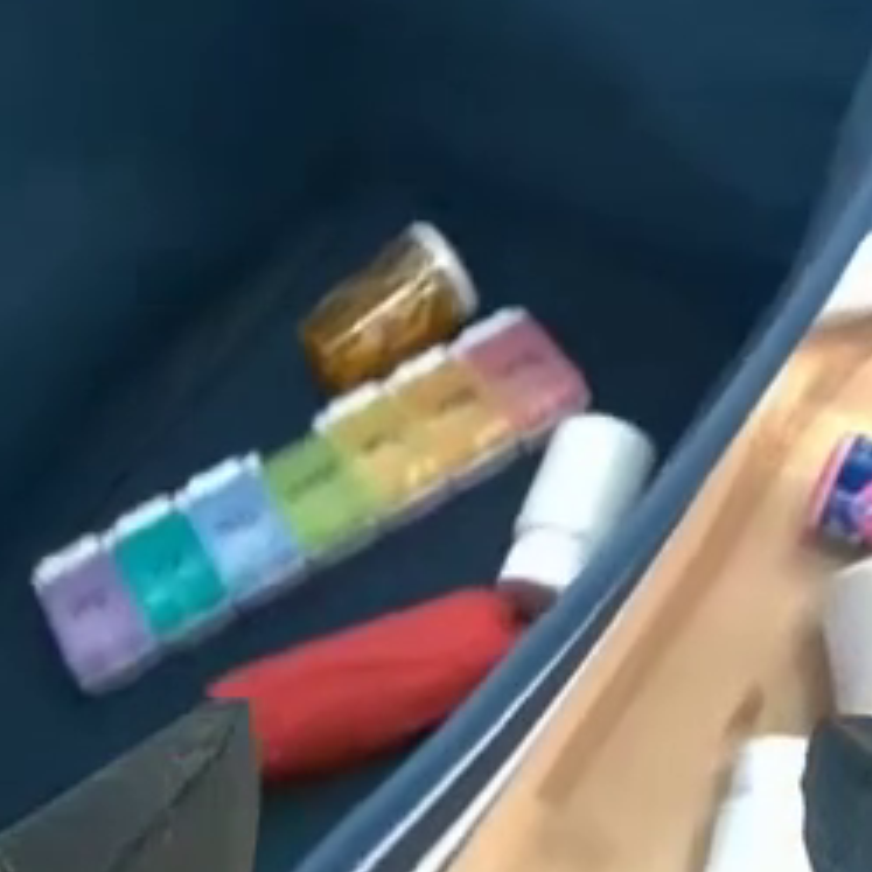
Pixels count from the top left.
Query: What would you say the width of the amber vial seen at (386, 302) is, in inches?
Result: Somewhere near 1.6 in.
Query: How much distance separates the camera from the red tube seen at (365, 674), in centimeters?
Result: Approximately 39.1 cm.
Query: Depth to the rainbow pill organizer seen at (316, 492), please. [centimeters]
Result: I'd say 43.9 cm.
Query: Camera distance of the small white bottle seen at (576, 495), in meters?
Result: Roughly 0.411 m from the viewpoint.
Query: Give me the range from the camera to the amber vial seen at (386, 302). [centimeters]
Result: Its depth is about 46.2 cm.
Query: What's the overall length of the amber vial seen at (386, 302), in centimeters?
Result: 7.4 cm, roughly.
